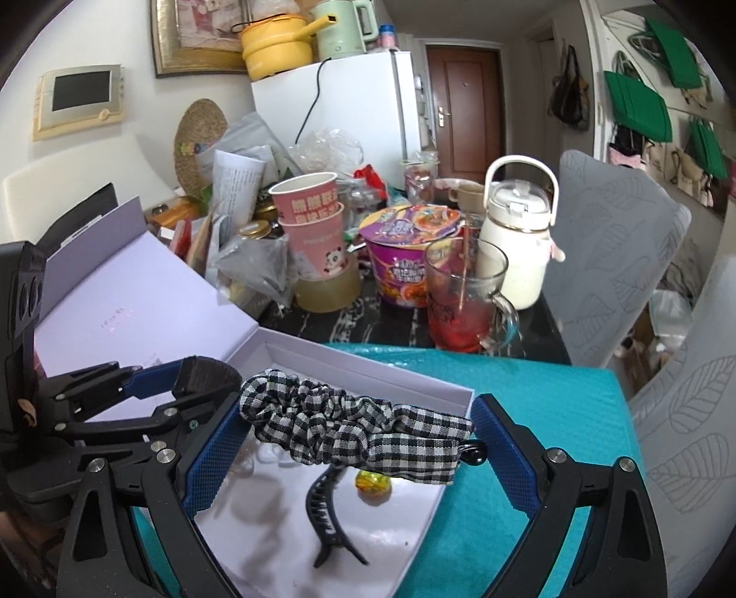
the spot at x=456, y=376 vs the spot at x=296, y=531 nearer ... the spot at x=296, y=531
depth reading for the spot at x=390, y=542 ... 16.0 cm
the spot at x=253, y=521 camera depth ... 17.8 cm
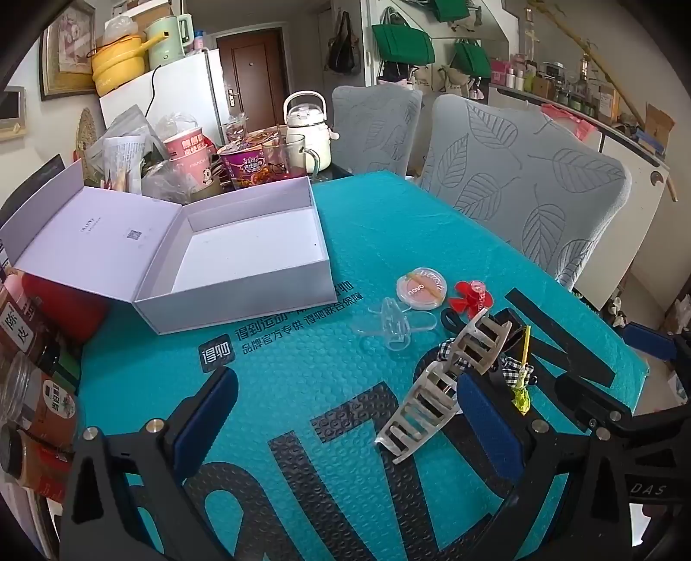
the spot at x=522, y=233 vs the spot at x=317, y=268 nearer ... the spot at x=317, y=268
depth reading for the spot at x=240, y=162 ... 46.9 cm
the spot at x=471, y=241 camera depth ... 33.5 cm
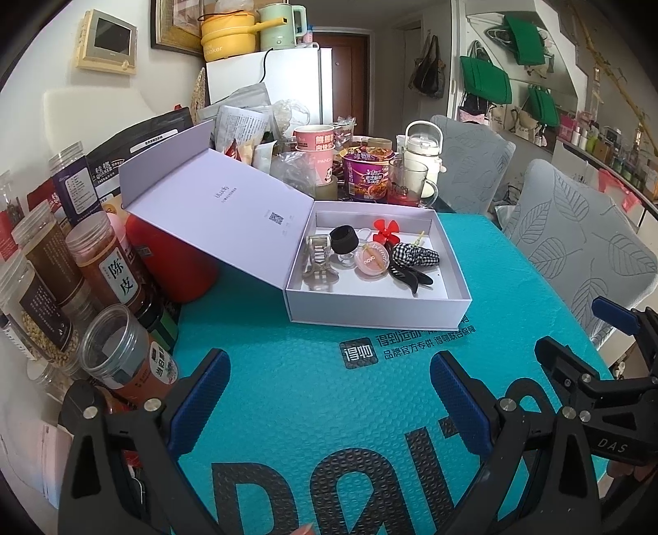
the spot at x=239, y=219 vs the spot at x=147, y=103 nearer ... the spot at x=239, y=219
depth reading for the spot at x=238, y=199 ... 32.8 cm
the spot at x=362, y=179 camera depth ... 54.2 cm
